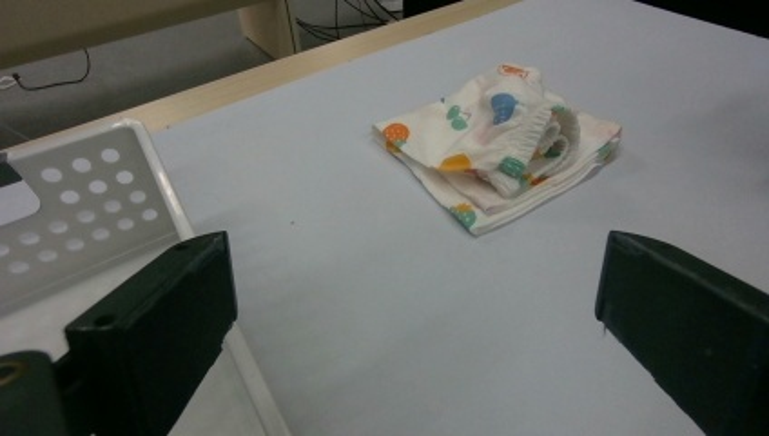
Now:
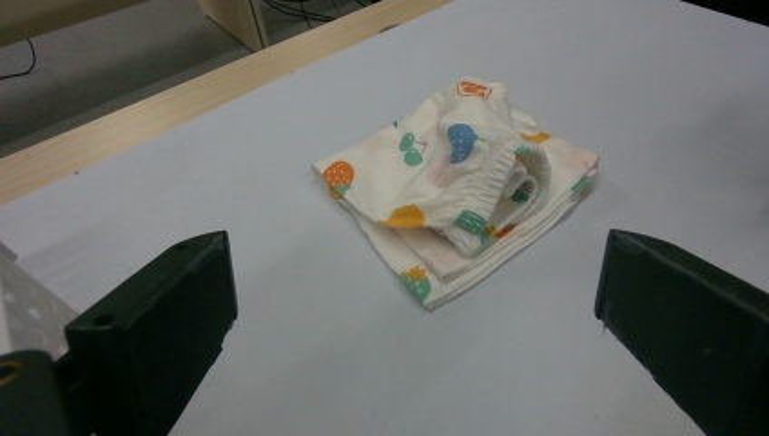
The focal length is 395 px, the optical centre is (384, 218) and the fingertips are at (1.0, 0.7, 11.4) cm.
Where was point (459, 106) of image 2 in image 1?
[501, 82]
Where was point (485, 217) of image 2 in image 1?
[524, 162]
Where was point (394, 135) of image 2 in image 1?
[442, 108]
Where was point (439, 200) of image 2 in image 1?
[485, 149]
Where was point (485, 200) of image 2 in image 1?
[524, 149]
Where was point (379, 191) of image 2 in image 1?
[431, 147]
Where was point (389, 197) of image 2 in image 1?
[439, 151]
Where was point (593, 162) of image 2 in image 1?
[617, 131]
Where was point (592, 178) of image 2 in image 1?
[615, 146]
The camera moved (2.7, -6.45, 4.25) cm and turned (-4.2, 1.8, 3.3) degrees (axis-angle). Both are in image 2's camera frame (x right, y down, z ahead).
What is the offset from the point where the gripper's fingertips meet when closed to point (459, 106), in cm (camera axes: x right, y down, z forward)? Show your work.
Same point in image 1: (501, 82)
Lens distortion: small
With the camera's turn undone = (501, 82) rotated by (4.2, -1.8, -3.3) degrees = (482, 44)
Parallax in y = 44 - 106 = -62 px
Pixels from centre = 44 - 218 = -174 px
Depth = (focal length * move down - pixels from centre * move ahead) / parallax = (395 * (-6.45) - (-174) * 4.25) / (-62) = (-2547.75 - (-739.5)) / (-62) = -1808.25 / (-62) = 29.2 cm
Right of the camera = (x - centre x) * depth / focal length = (459 - 384) * 29.2 / 395 = 5.5 cm
Down from the camera = (y - centre y) * depth / focal length = (106 - 218) * 29.2 / 395 = -8.3 cm
From the fingertips = (right, down, depth) - fingertips = (5.5, -8.3, 29.2) - (1.0, 0.7, 11.4) = (4.5, -9.0, 17.8) cm
Between the fingers? no
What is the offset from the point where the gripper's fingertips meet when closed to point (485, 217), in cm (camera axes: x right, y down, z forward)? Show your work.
Same point in image 1: (524, 162)
Lens distortion: small
With the camera's turn undone = (524, 162) rotated by (4.2, -1.8, -3.3) degrees = (508, 125)
Parallax in y = 125 - 217 = -92 px
Pixels from centre = 125 - 218 = -93 px
Depth = (focal length * move down - pixels from centre * move ahead) / parallax = (395 * (-6.45) - (-93) * 4.25) / (-92) = (-2547.75 - (-395.25)) / (-92) = -2152.5 / (-92) = 23.4 cm
Right of the camera = (x - centre x) * depth / focal length = (485 - 384) * 23.4 / 395 = 6.0 cm
Down from the camera = (y - centre y) * depth / focal length = (217 - 218) * 23.4 / 395 = -0.1 cm
From the fingertips = (right, down, depth) - fingertips = (6.0, -0.1, 23.4) - (1.0, 0.7, 11.4) = (5.0, -0.8, 12.0) cm
Between the fingers? no
